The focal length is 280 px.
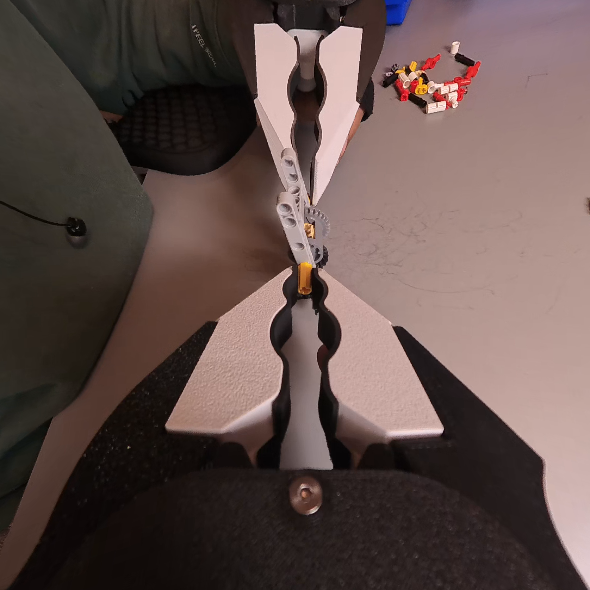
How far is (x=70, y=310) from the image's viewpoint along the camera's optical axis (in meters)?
0.208

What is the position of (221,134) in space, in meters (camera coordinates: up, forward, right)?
(0.162, 0.291, -0.073)

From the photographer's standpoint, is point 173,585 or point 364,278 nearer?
point 173,585

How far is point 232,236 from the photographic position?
0.251 metres

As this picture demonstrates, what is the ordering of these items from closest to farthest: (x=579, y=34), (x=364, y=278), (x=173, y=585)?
(x=173, y=585) → (x=364, y=278) → (x=579, y=34)

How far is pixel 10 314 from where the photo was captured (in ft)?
0.602

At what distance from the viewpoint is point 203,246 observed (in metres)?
0.252

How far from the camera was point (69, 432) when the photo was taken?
0.659 ft

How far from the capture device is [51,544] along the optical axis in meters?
0.049

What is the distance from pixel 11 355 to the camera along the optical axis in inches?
7.10

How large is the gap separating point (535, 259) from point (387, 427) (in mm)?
192

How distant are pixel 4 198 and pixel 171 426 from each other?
0.716 feet

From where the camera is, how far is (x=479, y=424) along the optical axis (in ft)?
0.206

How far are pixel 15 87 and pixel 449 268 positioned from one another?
319mm

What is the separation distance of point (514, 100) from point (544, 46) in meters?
0.091

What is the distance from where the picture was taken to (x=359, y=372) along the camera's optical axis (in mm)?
77

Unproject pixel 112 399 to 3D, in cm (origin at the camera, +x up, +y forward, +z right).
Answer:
(-7.3, 20.5, -12.6)

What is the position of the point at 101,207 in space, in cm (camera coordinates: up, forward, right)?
(7.1, 23.9, -15.5)

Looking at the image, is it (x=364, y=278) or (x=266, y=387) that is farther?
(x=364, y=278)

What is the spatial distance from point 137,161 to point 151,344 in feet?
0.721

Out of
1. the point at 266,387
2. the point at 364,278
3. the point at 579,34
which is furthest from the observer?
the point at 579,34

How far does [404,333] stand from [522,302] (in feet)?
0.449

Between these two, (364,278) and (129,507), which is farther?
(364,278)
